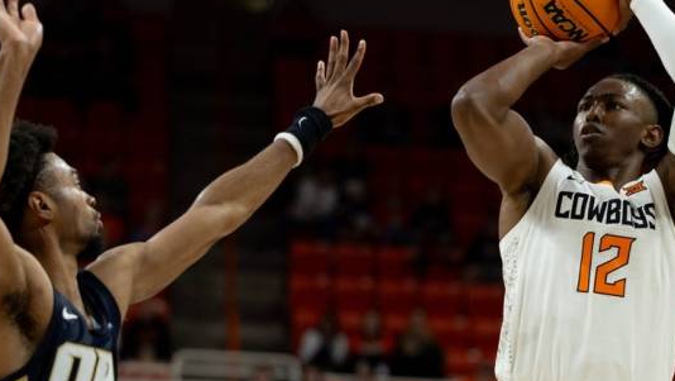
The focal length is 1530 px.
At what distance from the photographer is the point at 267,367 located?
14.9 m

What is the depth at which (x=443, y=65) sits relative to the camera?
22200 millimetres

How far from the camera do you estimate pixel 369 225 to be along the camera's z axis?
18402 millimetres

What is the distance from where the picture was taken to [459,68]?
72.7 feet

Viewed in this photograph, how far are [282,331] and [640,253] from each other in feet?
44.0

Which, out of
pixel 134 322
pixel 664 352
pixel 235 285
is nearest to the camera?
pixel 664 352

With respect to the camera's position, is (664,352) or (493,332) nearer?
(664,352)

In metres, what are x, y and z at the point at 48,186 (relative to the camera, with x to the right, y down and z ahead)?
(-0.84, -0.01, 4.49)

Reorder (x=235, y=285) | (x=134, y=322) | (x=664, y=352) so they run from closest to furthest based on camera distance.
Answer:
1. (x=664, y=352)
2. (x=134, y=322)
3. (x=235, y=285)

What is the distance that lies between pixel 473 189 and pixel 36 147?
15.5m

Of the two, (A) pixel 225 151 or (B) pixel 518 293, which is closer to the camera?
(B) pixel 518 293

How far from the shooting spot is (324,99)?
539 centimetres

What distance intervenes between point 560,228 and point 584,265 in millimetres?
157

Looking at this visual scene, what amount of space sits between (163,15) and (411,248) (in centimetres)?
646

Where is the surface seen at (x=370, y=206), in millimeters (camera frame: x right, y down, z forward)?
(419, 206, 19107)

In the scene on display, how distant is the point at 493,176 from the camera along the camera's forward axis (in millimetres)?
5128

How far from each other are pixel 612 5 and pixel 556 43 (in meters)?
0.26

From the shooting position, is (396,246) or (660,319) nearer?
(660,319)

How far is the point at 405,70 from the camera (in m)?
21.8

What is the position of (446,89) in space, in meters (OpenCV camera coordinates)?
(1.56, -1.44, 21.71)

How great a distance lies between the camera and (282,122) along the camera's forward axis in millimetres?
20482

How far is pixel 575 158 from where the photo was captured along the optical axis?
18.5ft

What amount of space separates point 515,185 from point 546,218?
0.15m
